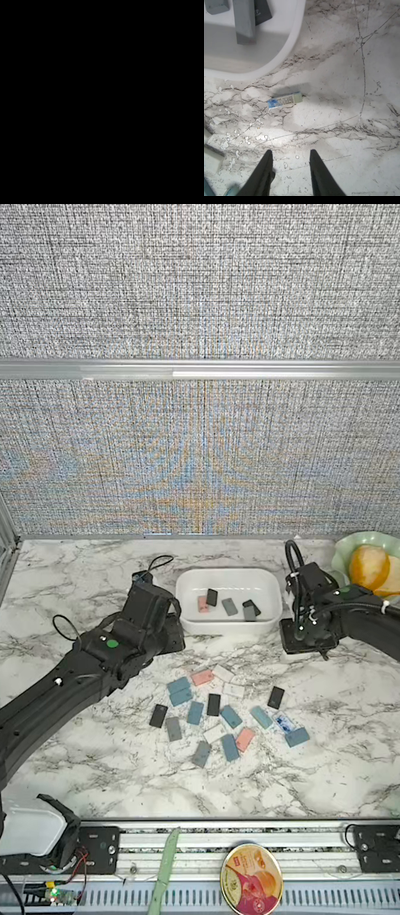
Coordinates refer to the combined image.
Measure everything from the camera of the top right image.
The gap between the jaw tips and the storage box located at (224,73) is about 0.086 m.
